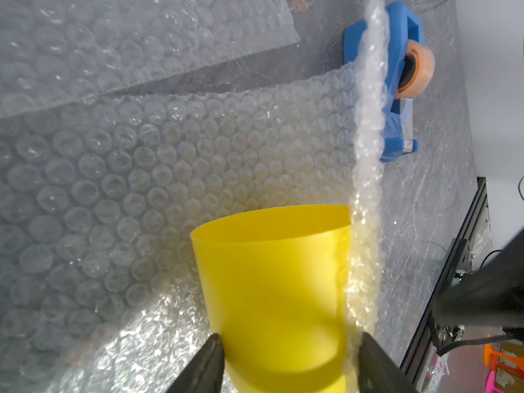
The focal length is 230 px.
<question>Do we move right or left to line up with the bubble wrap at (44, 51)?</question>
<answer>Left</answer>
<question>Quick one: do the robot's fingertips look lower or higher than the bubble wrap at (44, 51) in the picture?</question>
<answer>Lower</answer>
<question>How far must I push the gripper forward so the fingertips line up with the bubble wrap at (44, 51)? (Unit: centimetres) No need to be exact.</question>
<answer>About 5 centimetres</answer>
